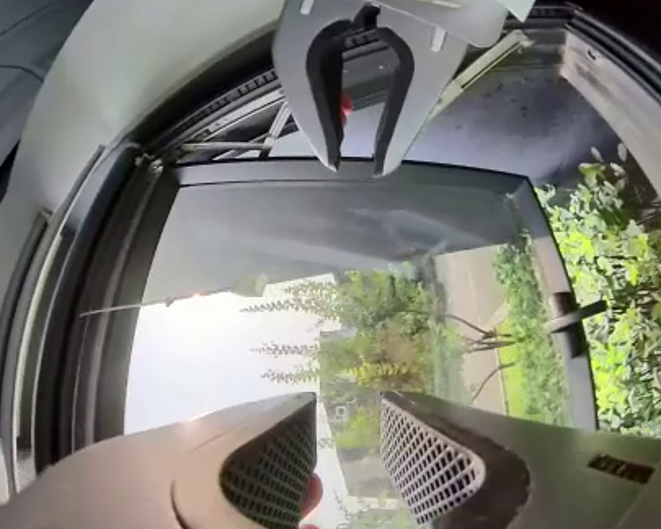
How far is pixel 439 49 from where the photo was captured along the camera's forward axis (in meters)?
0.09

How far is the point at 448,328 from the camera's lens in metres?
0.36

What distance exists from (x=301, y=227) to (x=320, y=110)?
0.997 ft

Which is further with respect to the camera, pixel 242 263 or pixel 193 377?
pixel 242 263

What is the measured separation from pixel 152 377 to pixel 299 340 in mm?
233

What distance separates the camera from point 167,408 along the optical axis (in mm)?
295

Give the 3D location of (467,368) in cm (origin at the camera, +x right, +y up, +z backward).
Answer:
(21.0, -16.2, -32.9)

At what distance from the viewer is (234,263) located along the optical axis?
0.40 metres

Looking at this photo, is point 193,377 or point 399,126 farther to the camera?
point 193,377

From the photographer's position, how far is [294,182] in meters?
0.48

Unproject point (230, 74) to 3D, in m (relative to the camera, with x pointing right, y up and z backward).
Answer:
(-0.159, 0.290, -0.318)

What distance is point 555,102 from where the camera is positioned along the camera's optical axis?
35.4 centimetres

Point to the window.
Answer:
[85,342]

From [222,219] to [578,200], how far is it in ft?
2.54

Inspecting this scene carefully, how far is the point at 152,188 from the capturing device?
0.41 metres

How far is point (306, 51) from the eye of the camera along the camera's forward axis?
4.24 inches

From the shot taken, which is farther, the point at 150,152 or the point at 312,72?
the point at 150,152

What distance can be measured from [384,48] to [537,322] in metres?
0.51
